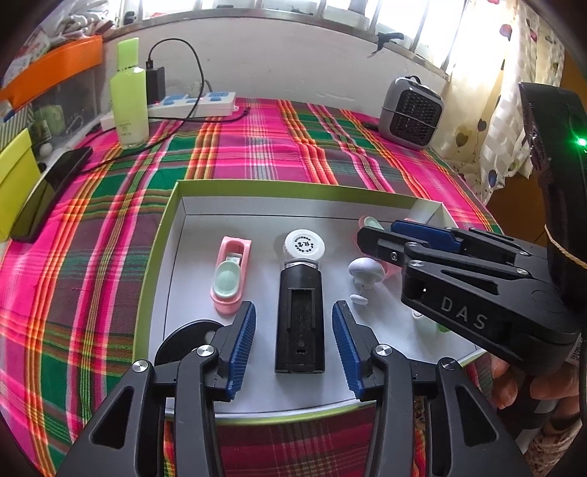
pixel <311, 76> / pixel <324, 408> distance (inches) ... 24
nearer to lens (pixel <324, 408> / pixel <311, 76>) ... pixel <324, 408>
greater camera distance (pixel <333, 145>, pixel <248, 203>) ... pixel <333, 145>
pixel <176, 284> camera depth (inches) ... 5
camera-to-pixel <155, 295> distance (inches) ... 4
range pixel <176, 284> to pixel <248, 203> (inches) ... 3
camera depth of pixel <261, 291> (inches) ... 6
